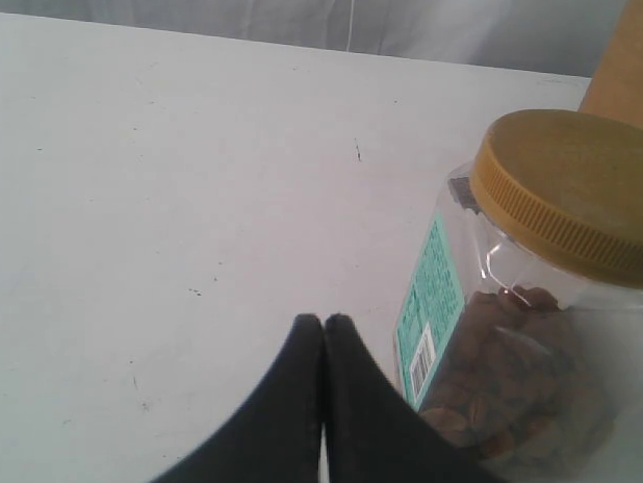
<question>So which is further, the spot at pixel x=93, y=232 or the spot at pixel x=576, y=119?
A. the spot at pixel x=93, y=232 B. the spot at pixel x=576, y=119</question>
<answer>A</answer>
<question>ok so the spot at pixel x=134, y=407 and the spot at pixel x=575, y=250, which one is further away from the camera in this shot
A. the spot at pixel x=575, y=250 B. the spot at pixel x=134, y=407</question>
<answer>B</answer>
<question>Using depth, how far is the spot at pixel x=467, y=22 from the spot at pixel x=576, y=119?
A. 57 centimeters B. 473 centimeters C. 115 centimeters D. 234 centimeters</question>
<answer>A</answer>
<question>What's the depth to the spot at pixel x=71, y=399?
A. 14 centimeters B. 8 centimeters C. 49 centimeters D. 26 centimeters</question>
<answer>D</answer>
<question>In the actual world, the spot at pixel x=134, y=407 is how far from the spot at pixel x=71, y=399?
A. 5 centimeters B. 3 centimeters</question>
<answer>B</answer>
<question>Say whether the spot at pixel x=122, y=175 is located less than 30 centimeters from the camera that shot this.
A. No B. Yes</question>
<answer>A</answer>
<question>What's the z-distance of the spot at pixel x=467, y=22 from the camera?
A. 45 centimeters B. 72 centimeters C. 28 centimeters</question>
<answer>B</answer>
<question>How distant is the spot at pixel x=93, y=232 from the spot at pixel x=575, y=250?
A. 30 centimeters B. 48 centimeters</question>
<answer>A</answer>
